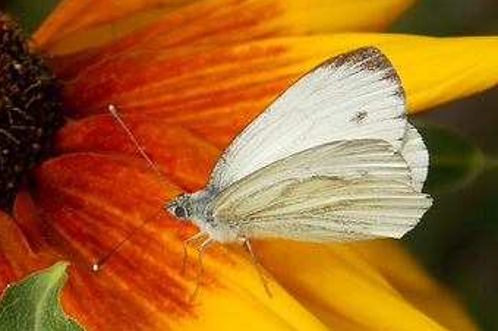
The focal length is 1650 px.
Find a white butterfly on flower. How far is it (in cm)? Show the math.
Location: (317, 164)
Opposite edges: (97, 264), (404, 120)
Size in pixels = sqrt((404 - 97)**2 + (264 - 120)**2) = 339 px
Real size ~ 3.4 cm
Distance = focal length * real size / size in pixels = 1650 * 3.4 / 339 = 16.5 cm
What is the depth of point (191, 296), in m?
0.161
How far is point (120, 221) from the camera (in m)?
0.169
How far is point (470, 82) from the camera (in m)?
0.166
